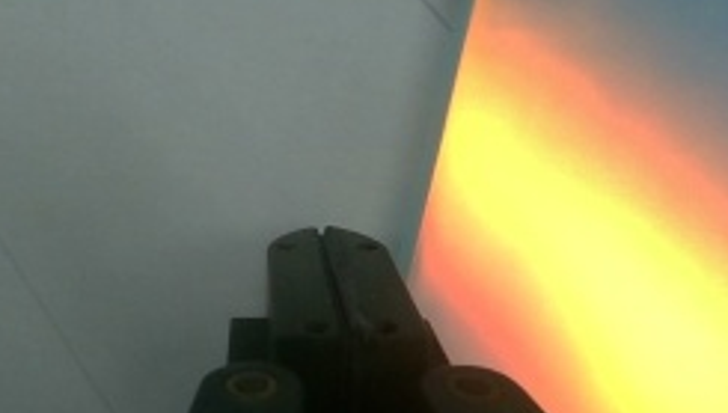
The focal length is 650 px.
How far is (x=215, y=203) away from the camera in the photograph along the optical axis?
0.118 metres

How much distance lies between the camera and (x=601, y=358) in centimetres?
11.4

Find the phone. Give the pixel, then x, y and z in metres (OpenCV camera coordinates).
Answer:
(661, 239), at (0.050, 0.006, 0.118)

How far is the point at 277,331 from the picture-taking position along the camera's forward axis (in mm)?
72

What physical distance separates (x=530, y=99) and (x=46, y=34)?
0.094 m

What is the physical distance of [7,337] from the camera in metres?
0.113

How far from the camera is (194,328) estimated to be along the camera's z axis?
0.373 ft

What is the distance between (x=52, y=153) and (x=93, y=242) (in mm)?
20

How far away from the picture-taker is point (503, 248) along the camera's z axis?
0.385 feet

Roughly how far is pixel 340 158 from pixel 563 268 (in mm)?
43

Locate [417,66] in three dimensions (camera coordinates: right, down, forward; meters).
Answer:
(0.009, -0.026, 0.124)

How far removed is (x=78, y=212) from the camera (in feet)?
0.386

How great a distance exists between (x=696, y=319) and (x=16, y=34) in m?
0.137

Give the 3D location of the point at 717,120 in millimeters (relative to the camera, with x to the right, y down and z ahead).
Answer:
(60, -14, 123)

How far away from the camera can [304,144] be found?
4.76 inches

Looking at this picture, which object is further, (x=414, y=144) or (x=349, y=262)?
(x=414, y=144)

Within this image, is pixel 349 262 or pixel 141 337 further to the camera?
pixel 141 337
